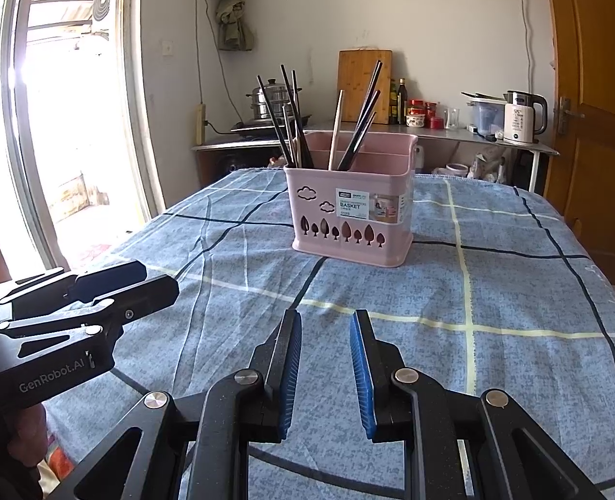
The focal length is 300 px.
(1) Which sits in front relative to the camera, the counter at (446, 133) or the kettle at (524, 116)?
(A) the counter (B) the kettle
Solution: (B) the kettle
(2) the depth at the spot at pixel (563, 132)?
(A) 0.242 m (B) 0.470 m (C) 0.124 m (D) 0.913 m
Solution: (D) 0.913 m
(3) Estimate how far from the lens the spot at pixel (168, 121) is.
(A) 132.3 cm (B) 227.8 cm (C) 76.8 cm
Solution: (A) 132.3 cm
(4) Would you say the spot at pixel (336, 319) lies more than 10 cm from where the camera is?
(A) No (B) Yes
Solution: (B) Yes
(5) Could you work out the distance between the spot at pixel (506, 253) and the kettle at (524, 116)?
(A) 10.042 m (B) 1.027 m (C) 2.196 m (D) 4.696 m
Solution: (B) 1.027 m
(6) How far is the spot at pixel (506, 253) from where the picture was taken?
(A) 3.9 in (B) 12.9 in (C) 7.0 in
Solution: (B) 12.9 in
